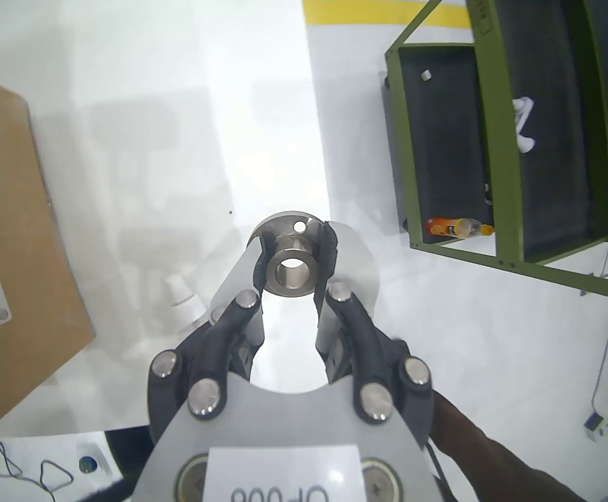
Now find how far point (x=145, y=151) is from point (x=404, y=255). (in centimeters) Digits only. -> 94
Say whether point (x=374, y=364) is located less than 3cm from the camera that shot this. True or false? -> False
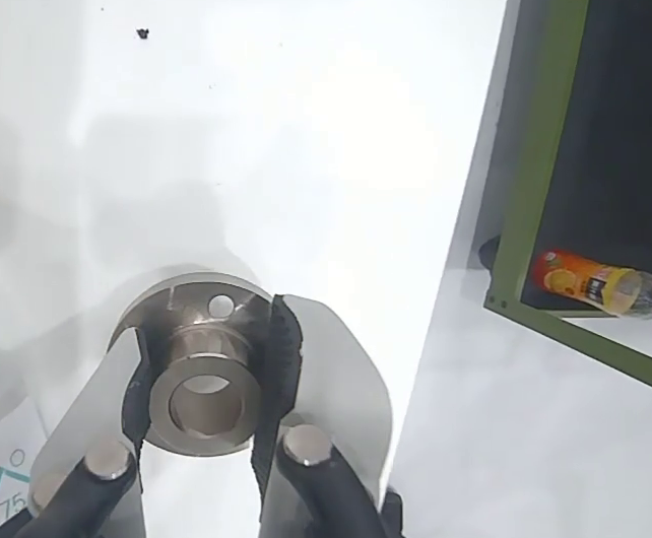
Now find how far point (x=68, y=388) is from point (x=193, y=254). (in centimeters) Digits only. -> 6
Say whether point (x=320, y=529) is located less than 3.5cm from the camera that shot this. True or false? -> False
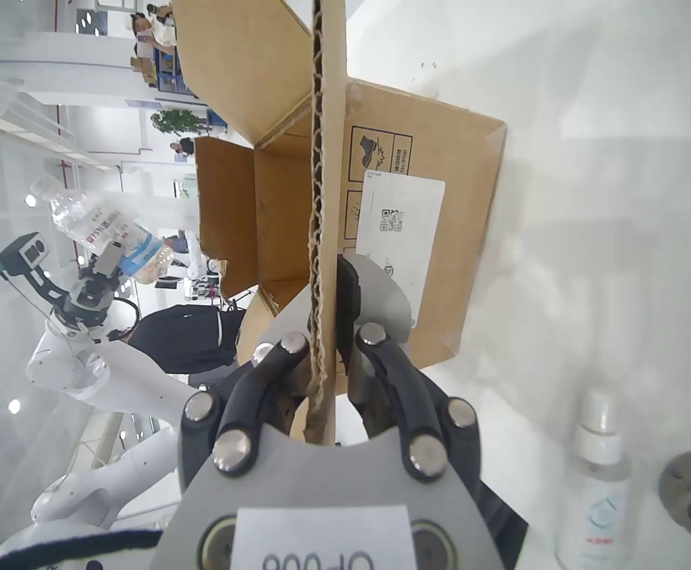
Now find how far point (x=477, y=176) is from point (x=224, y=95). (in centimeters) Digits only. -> 24
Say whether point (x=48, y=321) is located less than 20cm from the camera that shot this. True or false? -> False
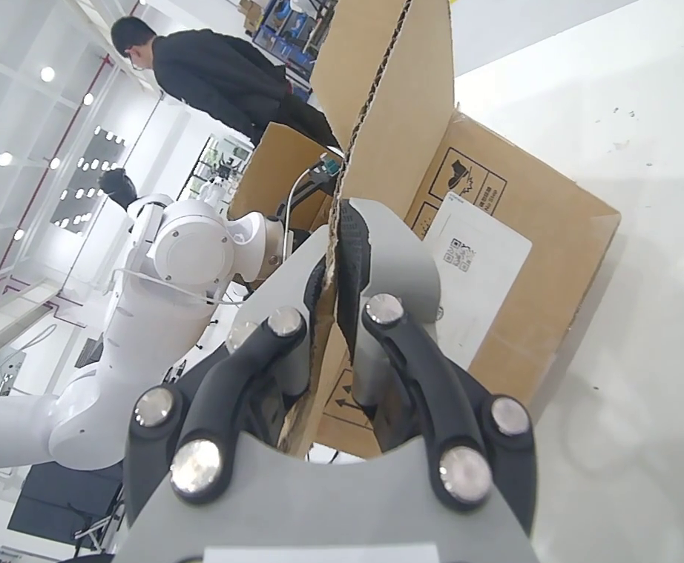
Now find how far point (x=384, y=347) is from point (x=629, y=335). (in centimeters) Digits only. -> 27
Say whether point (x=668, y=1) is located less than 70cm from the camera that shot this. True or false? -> True
